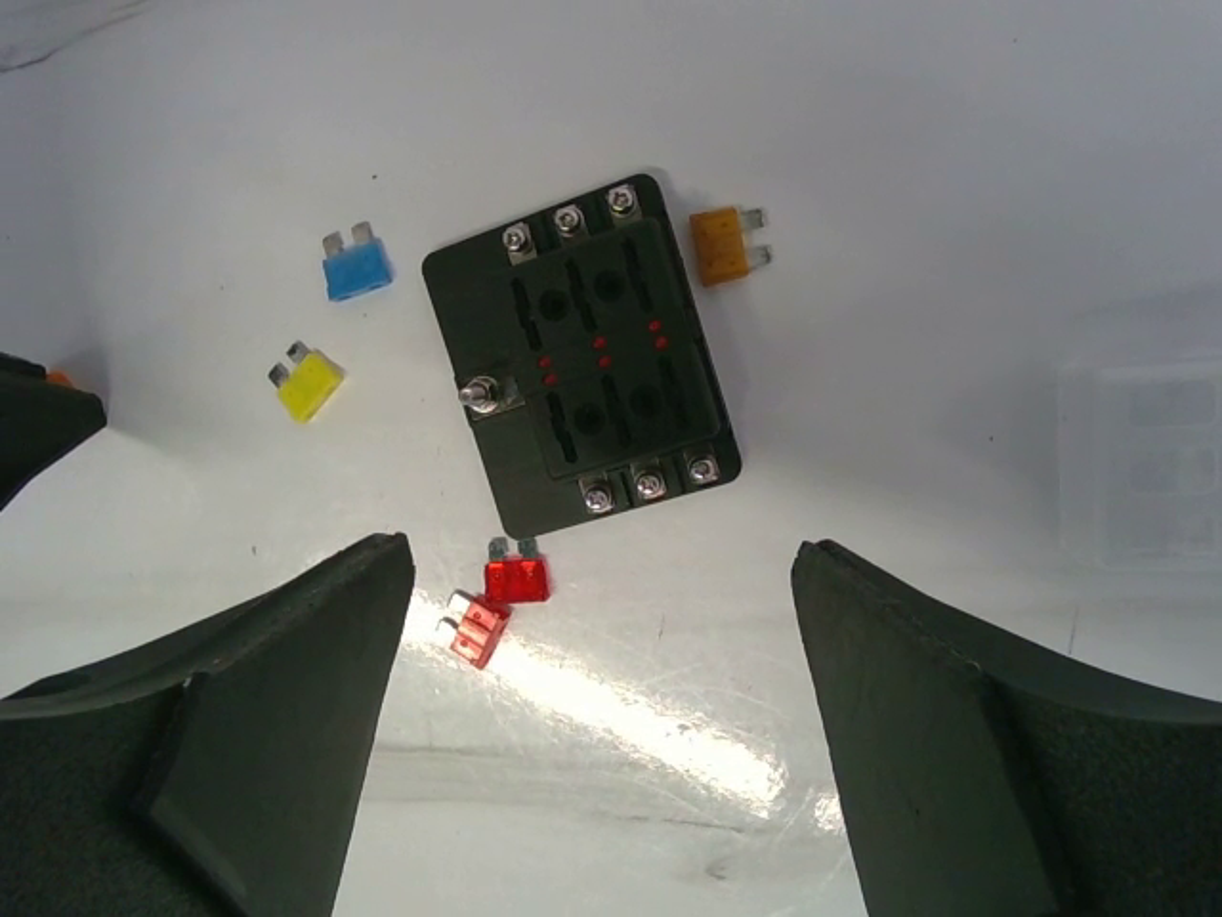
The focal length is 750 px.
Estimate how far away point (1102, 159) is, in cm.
17.9
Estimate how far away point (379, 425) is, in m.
0.225
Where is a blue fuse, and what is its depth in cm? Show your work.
Pixel: (358, 268)
Opposite edges: (325, 271), (383, 250)
Size in the image = √((383 − 325)² + (271 − 250)²) = 62 px
Physical size ≈ 1.9 cm
Distance from the camera = focal length × physical size ÷ size in the image = 750 × 1.9 ÷ 62 = 23.0 cm
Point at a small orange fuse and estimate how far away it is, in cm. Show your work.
Pixel: (728, 258)
Opposite edges: (726, 208), (737, 278)
Size in the image = √((737 − 726)² + (278 − 208)²) = 71 px
Physical size ≈ 1.8 cm
Distance from the camera = focal length × physical size ÷ size in the image = 750 × 1.8 ÷ 71 = 19.0 cm
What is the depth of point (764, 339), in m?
0.200
